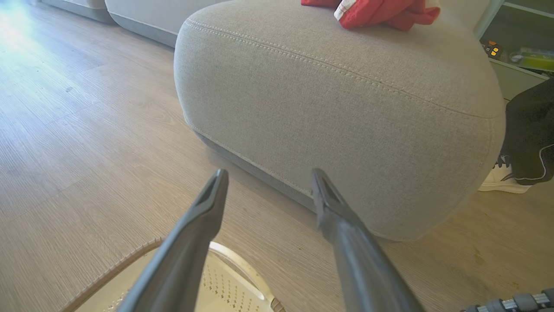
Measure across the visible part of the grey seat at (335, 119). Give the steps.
Actual size ≈ 54.5 cm
Endpoints: (183, 112), (504, 128)
Size in the image = √((504 − 183)² + (128 − 112)²) = 321 px
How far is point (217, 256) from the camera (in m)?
0.268
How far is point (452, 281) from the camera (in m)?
0.421
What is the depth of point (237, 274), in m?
0.268
